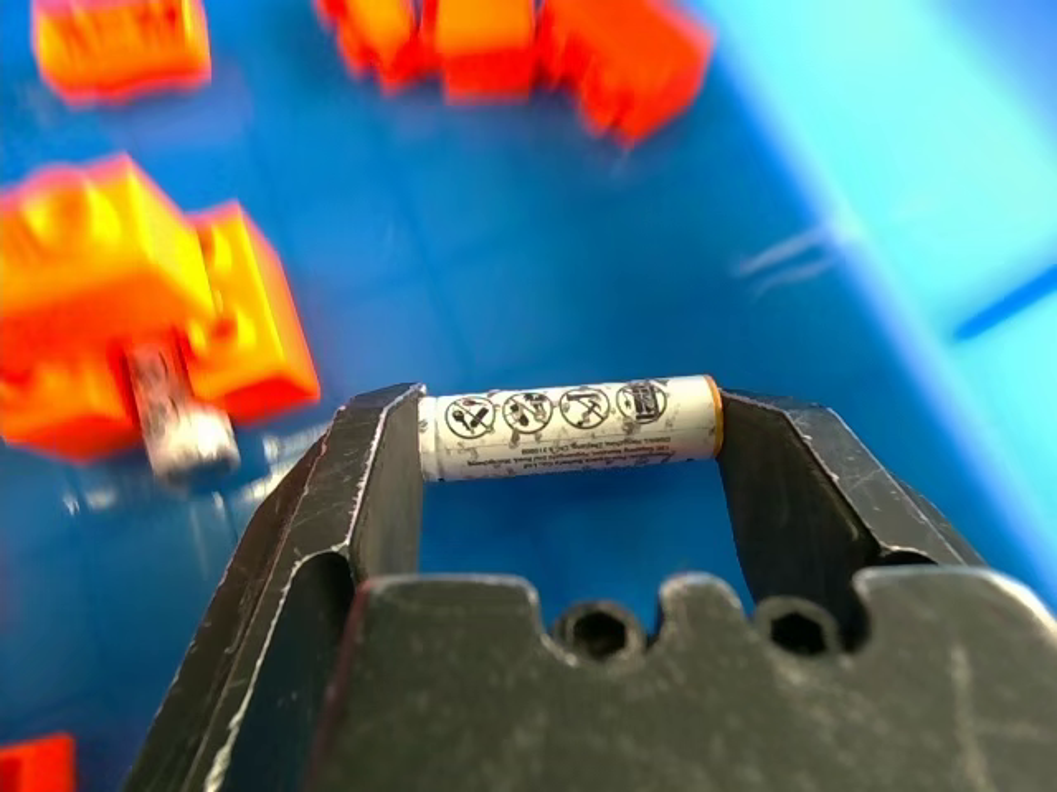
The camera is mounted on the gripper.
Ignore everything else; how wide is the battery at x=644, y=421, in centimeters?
1.3 cm.

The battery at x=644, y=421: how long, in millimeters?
48 mm.

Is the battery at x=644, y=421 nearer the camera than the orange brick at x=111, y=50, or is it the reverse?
The battery.

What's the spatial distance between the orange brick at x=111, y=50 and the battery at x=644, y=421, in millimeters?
139 mm.

